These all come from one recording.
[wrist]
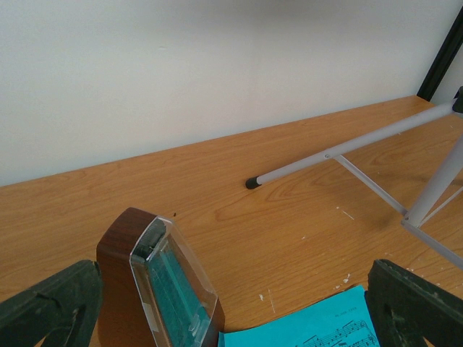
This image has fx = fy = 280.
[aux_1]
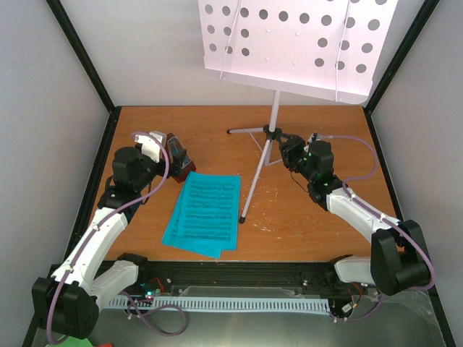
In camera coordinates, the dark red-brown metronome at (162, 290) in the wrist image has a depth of 186 mm.
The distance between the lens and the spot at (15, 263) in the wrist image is 373 mm.
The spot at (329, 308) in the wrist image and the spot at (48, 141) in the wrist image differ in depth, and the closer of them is the spot at (329, 308) in the wrist image.
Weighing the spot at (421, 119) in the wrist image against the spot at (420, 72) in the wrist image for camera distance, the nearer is the spot at (421, 119) in the wrist image.
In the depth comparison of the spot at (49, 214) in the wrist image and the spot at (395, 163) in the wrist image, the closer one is the spot at (49, 214) in the wrist image.
